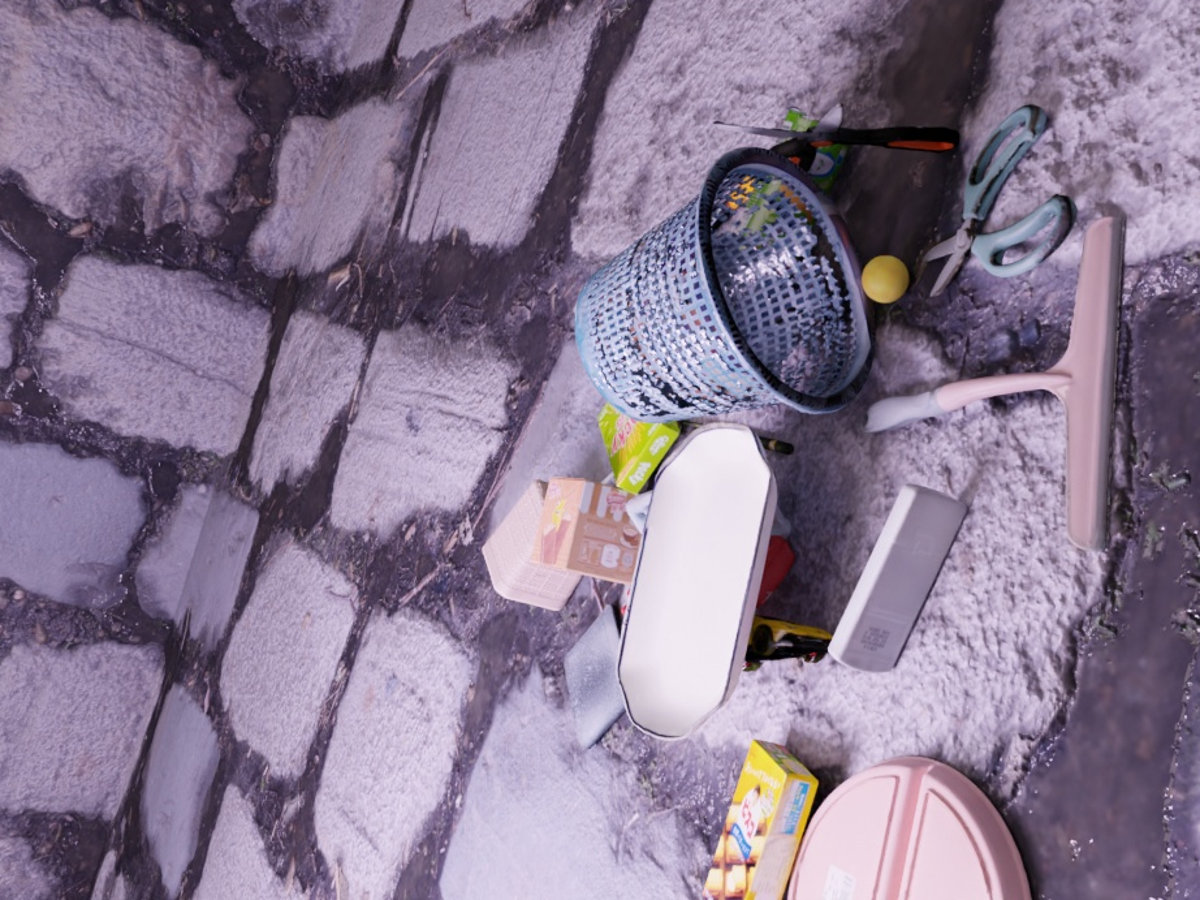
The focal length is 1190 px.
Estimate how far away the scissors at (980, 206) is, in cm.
93.4
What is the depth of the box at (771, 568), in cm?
109.5
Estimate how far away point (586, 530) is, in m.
1.207
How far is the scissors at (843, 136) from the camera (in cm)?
99.5
